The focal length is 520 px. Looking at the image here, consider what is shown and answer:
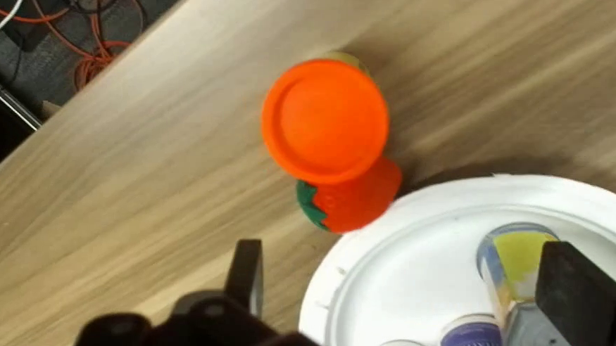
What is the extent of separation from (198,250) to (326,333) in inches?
3.56

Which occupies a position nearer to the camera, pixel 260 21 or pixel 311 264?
pixel 260 21

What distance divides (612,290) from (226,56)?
0.195 metres

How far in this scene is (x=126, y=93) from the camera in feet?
0.897

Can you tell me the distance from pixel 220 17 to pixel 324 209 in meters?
0.105

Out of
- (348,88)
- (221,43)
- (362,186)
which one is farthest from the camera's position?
(221,43)

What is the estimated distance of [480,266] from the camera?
10.91 inches

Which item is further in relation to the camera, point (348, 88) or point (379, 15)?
point (379, 15)

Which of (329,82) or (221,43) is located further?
(221,43)

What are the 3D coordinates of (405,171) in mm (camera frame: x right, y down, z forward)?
(51, -1, 270)

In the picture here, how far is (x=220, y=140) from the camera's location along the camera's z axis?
27.7cm

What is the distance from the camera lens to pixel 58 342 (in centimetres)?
36.0

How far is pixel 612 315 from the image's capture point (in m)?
0.123

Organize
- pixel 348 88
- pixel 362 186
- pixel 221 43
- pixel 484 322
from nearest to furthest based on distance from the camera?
pixel 348 88 → pixel 362 186 → pixel 221 43 → pixel 484 322

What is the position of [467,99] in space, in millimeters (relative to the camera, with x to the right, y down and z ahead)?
(77, -35, 250)

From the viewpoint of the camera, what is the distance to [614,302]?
0.124 metres

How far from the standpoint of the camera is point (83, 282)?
1.092 feet

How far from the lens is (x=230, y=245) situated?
30.4 cm

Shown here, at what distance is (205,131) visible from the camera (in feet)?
0.906

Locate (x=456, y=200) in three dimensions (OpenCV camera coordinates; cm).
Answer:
(7.2, 1.3, 25.1)

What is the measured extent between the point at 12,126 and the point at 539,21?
151.5 centimetres

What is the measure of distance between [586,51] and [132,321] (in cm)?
22.1

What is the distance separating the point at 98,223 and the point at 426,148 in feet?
0.650
